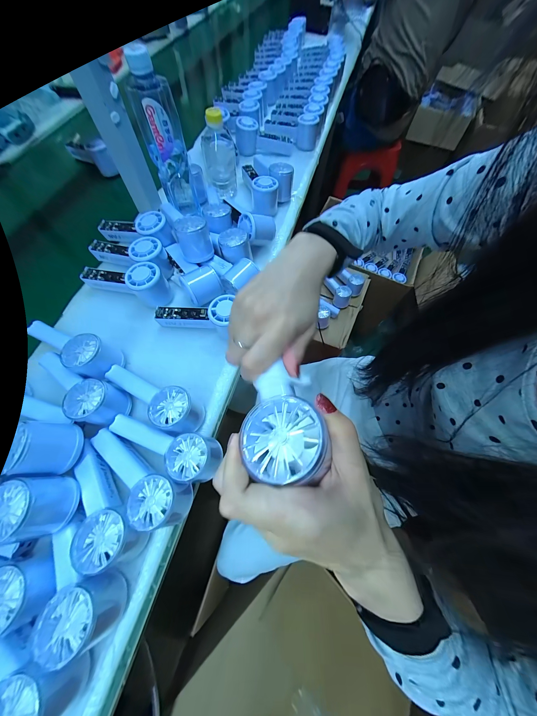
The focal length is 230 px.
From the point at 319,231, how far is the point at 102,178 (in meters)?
0.68

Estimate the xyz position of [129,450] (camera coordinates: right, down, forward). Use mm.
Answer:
(-186, 124, 305)

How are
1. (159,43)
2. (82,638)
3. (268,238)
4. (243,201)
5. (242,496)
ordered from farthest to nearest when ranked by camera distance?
(159,43), (243,201), (268,238), (82,638), (242,496)

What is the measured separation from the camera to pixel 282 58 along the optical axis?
667 millimetres

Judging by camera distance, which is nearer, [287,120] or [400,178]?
[287,120]

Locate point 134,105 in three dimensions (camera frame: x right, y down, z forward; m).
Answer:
(-0.200, -0.376, 0.340)

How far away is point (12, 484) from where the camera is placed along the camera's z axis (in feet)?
0.76

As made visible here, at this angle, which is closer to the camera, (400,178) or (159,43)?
(159,43)

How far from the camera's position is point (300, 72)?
0.72 meters

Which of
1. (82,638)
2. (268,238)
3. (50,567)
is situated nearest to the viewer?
(82,638)

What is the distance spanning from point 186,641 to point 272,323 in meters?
0.71

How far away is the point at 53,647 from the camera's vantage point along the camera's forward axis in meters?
0.21

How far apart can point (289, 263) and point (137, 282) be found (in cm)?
28.4

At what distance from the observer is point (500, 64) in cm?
140.6

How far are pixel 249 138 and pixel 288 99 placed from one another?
23.4cm

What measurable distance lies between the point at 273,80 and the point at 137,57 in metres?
0.59

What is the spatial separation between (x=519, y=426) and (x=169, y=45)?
1.76 m

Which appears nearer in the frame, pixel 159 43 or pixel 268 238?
pixel 268 238

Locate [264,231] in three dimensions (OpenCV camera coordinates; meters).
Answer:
(-0.008, -0.253, 0.454)

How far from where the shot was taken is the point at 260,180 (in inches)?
18.56

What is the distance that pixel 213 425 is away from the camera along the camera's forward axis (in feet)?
1.14

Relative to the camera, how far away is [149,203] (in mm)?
496

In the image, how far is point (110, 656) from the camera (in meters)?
0.24
